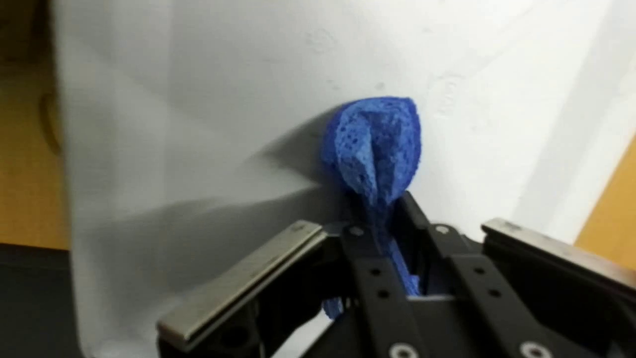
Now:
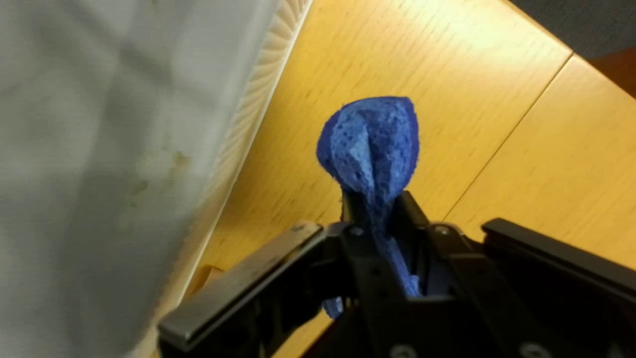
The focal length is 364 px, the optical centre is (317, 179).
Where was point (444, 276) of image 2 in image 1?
on the gripper
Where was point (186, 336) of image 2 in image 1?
on the gripper
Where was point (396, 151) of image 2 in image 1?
moved
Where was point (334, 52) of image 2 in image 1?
out of view
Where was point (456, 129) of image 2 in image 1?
out of view
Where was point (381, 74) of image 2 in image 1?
out of view
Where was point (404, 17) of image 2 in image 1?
out of view
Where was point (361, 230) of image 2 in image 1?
on the gripper
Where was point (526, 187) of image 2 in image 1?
out of view
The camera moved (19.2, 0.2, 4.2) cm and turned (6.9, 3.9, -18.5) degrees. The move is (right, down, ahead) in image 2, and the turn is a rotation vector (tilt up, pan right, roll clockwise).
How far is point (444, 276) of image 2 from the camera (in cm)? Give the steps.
Match in image 1: it moves with the camera, so can't triangulate
Depth by eye ≈ 10.5 cm
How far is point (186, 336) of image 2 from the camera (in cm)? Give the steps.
Match in image 1: it moves with the camera, so can't triangulate
Depth by eye ≈ 8.1 cm
